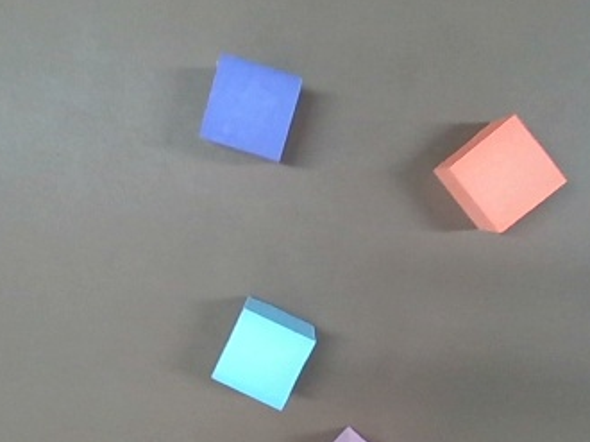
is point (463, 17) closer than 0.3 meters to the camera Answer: No
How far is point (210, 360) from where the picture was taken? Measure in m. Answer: Approx. 0.575 meters
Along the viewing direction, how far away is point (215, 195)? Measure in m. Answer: Approx. 0.568 meters
